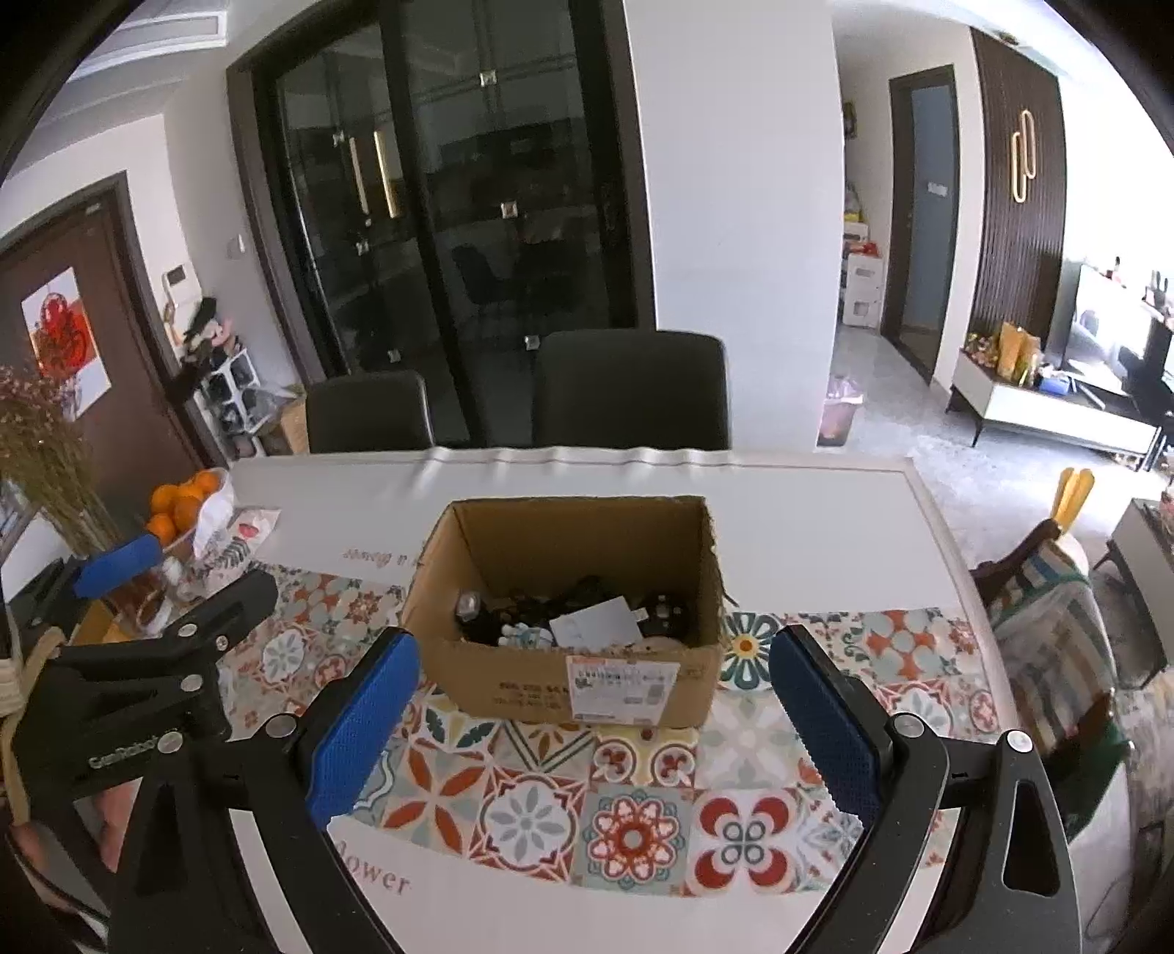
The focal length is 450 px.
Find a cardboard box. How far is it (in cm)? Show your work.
Pixel: (646, 544)
Endpoints: (562, 498), (562, 722)
Size in the image = 722 - 498 = 224 px
True size ≈ 19.8 cm
Depth = focal length * true size / size in the image = 450 * 19.8 / 224 = 39.8 cm
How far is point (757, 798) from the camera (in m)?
0.311
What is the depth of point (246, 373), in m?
1.641
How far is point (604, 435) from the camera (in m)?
0.864
